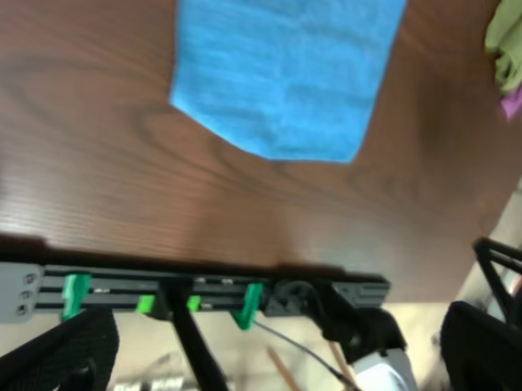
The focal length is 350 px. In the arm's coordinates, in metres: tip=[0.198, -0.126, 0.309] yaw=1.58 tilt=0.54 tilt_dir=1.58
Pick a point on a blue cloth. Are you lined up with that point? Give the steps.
Blue cloth: at (283, 59)
Spot straight below the gripper: (102, 105)
Gap right in the picture ≈ 0.206 m
Gap up in the picture ≈ 0.034 m
Picture right, in the arm's axes = (cos(yaw), sin(yaw)) = (cos(1.58), sin(1.58)) = (-0.009, 1.000)
Picture up, in the arm's axes = (-sin(yaw), cos(yaw)) = (-1.000, -0.009)
Move = gap right × picture right + gap up × picture up = 0.206 × (-0.009, 1.000) + 0.034 × (-1.000, -0.009) = (-0.036, 0.206) m
Goal = tip + move = (0.198, -0.126) + (-0.036, 0.206) = (0.162, 0.080) m
Length of the move = √((-0.036)² + 0.206²) = 0.209 m
Lined up (within 0.02 m)? 0.209 ≥ 0.02, so no
